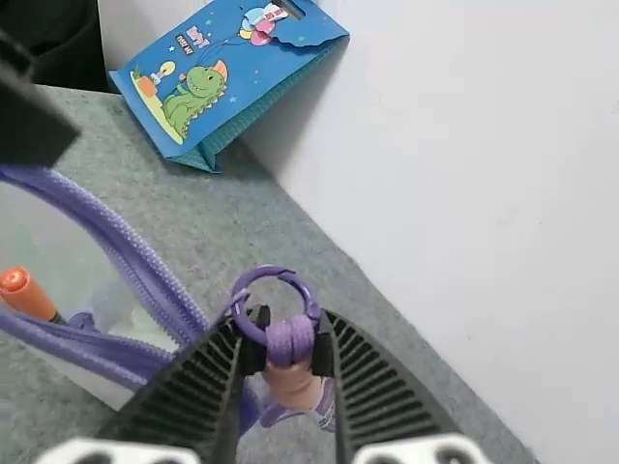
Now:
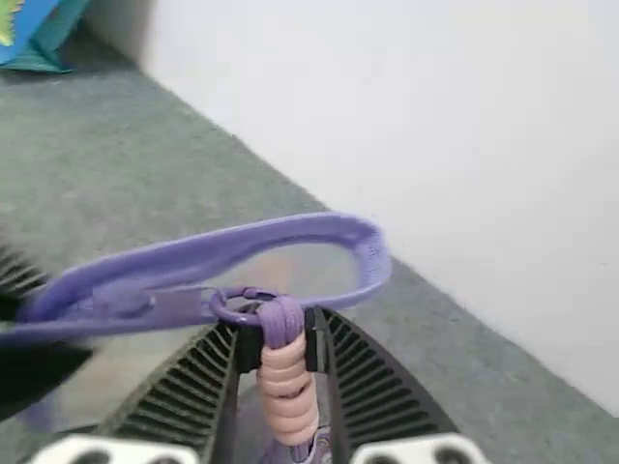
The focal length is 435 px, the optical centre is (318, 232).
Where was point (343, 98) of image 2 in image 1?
[479, 245]
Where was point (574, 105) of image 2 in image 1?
out of view
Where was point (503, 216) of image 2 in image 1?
out of view
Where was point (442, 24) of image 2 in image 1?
out of view
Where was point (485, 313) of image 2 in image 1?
out of view
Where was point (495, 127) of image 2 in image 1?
out of view
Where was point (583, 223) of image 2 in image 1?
out of view
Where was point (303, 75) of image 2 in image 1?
[439, 216]
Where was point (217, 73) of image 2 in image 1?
[350, 199]
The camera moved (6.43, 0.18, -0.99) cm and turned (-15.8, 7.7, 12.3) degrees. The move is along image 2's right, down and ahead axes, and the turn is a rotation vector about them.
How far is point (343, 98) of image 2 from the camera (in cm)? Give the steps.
Match in image 1: (479, 245)
Lens distortion: small
With the camera's turn undone = (479, 245) rotated by (15.8, -7.7, -12.3) degrees = (407, 96)
Shift in x = 407 − 343 = 64 px
Pixels from centre = 407 − 318 = 89 px
Depth = (focal length × move right − pixels from centre × move ahead) / shift = (435 × 6.43 − 89 × (-0.99)) / 64 = (2797.05 − (-88.11)) / 64 = 2885.16 / 64 = 45.1 cm
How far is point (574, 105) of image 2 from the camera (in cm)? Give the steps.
Match in image 1: out of view, so can't triangulate
Depth ≈ 35.0 cm
